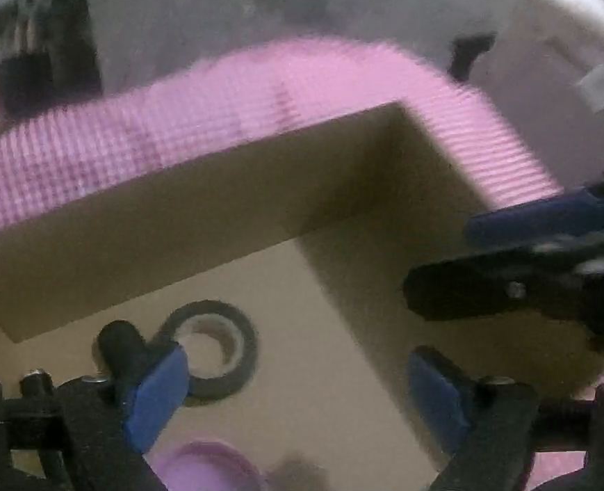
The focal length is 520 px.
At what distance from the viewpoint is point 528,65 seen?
677 mm

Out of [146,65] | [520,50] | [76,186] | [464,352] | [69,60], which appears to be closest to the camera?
[464,352]

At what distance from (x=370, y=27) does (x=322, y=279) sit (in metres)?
1.215

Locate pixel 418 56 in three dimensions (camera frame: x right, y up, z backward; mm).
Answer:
(317, 510, -1336)

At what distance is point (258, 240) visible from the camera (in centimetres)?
36.8

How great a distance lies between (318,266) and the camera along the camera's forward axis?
0.373m

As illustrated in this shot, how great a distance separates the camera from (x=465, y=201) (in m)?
0.297

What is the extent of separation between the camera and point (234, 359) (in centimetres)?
31.3

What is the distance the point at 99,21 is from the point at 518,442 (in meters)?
1.507

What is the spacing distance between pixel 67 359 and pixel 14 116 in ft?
2.953

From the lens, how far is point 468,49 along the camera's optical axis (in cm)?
77.0

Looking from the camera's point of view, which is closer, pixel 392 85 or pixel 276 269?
pixel 276 269

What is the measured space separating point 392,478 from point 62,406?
250mm

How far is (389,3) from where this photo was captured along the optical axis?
1480 millimetres

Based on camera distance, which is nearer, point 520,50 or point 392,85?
point 392,85

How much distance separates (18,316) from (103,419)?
0.257 m

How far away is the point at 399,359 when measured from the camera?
0.337m

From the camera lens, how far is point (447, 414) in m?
0.103

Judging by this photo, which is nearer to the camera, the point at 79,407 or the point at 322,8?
the point at 79,407

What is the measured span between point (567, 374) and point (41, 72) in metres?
1.080

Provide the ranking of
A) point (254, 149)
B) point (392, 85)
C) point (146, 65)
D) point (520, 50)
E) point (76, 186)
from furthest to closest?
point (146, 65)
point (520, 50)
point (392, 85)
point (76, 186)
point (254, 149)

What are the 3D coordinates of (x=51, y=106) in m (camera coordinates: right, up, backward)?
(-0.555, 0.307, -1.042)

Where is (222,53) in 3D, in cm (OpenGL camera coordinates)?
(-20.1, 48.2, -124.9)
